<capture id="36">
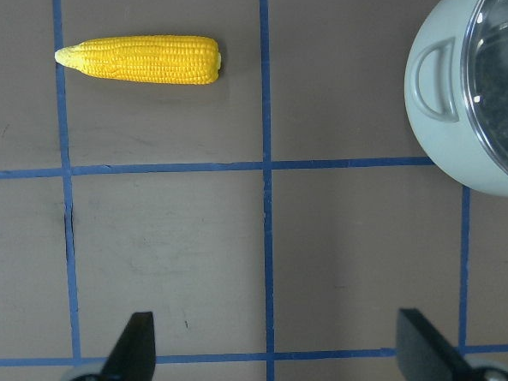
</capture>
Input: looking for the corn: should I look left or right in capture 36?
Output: left
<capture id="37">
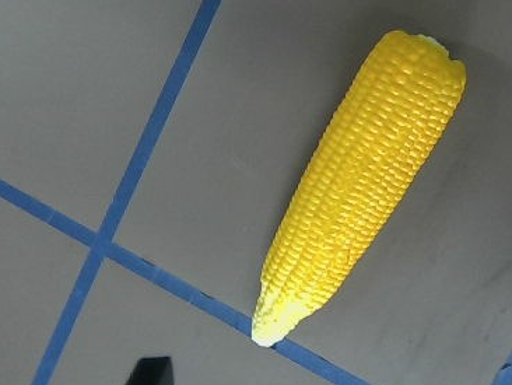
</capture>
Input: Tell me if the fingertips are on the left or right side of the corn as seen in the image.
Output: left
